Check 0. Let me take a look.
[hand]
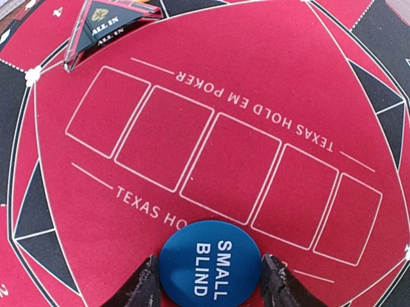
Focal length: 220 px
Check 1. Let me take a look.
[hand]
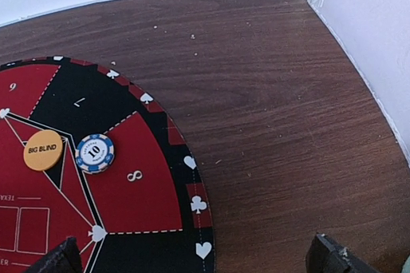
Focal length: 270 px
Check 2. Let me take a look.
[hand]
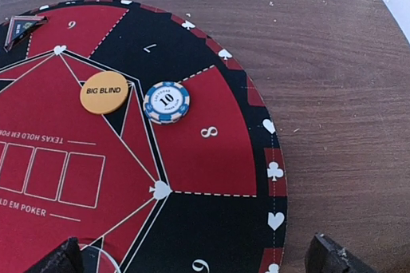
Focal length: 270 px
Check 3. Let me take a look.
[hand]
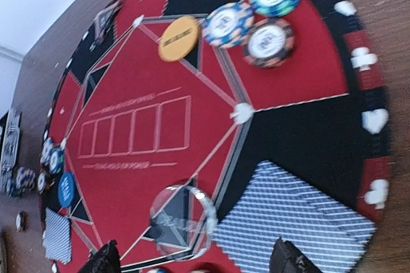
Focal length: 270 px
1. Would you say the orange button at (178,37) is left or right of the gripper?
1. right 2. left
2. left
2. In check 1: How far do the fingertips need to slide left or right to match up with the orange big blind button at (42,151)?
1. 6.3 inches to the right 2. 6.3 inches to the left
2. 6.3 inches to the left
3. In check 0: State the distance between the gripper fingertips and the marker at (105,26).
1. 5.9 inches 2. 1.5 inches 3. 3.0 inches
1. 5.9 inches
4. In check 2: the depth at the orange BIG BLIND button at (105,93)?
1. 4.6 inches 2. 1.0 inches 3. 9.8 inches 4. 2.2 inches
3. 9.8 inches
